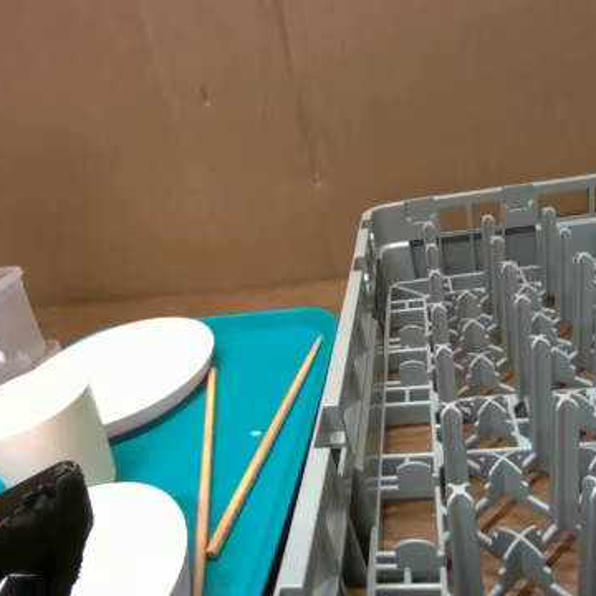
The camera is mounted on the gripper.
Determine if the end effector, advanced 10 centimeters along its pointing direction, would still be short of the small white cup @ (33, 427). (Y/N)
Y
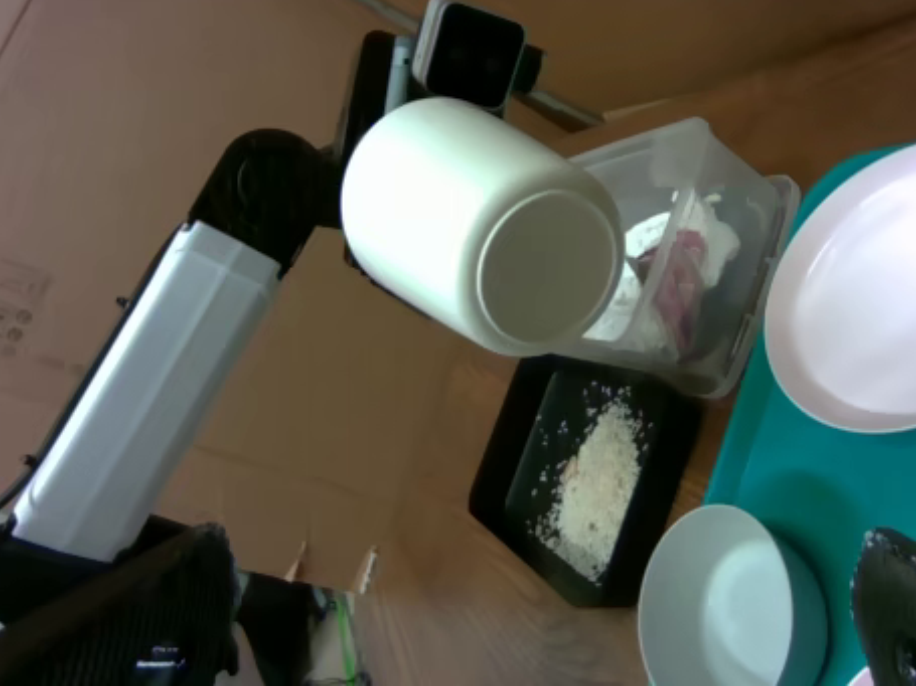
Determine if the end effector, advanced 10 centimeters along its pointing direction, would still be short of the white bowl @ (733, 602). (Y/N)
Y
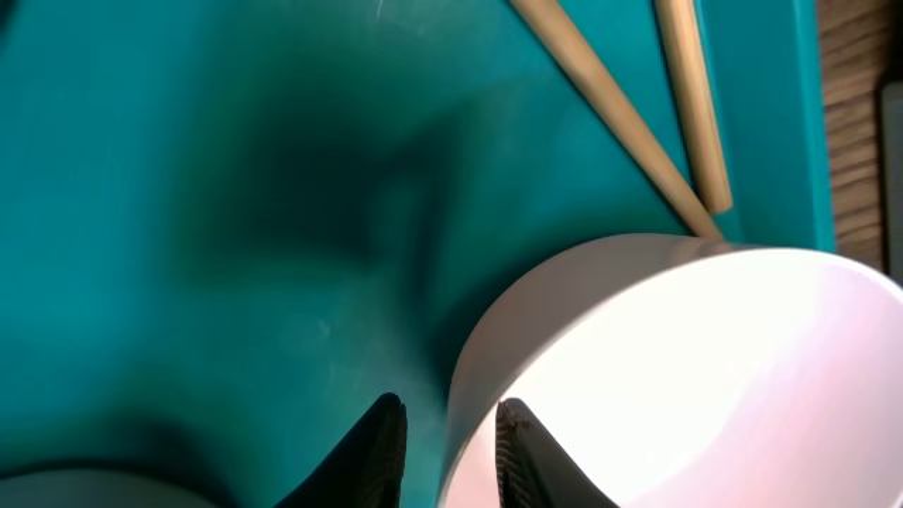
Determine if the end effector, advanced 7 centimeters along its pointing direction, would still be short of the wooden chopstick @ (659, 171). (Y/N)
N
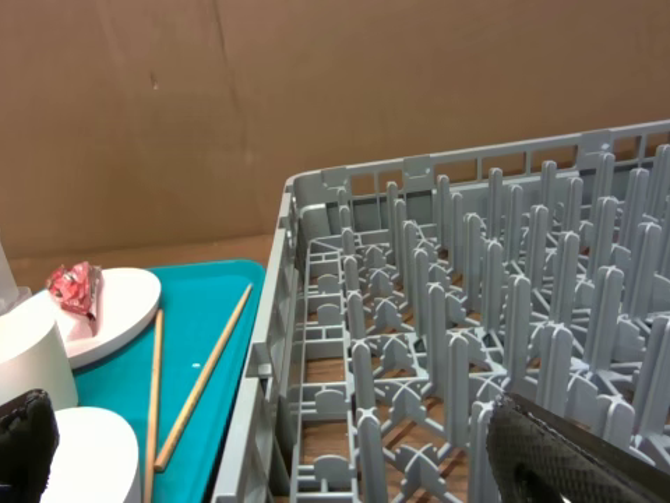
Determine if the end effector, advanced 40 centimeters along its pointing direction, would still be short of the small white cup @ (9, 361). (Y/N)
N
